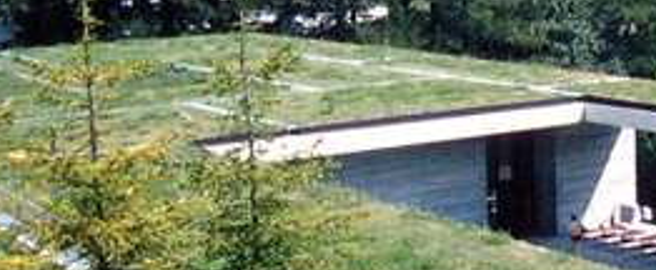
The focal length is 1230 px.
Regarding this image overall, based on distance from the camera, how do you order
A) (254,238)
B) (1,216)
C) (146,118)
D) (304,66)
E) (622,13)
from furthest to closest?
(622,13)
(304,66)
(146,118)
(1,216)
(254,238)

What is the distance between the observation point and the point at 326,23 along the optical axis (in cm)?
4276

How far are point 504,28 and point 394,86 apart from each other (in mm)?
18625

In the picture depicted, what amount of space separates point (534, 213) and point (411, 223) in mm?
9770

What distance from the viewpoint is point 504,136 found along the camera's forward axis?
963 inches

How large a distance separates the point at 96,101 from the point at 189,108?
1300cm

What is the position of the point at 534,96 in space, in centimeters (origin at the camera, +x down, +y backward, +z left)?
(-75, -2342, -396)

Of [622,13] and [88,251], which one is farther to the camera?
[622,13]

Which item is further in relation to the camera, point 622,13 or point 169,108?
point 622,13

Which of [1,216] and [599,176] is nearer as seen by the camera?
[1,216]

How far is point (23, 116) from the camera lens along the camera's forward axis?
22645mm

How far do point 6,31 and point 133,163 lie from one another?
41.1 metres

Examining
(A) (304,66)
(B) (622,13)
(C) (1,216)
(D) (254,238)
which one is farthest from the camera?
(B) (622,13)

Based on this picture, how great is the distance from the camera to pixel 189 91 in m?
25.3

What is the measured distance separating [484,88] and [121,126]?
7.63m

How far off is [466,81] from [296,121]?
6243 millimetres

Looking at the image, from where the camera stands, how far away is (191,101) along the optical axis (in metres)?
23.9

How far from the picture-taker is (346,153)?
2126 centimetres

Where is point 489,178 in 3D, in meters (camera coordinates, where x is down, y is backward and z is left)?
(0.87, -24.45, -3.22)

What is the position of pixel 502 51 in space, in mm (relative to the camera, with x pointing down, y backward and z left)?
(-3019, -43885, -6224)

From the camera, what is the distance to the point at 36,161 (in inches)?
371

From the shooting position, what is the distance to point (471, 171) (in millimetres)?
23610

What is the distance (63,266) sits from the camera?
1073cm
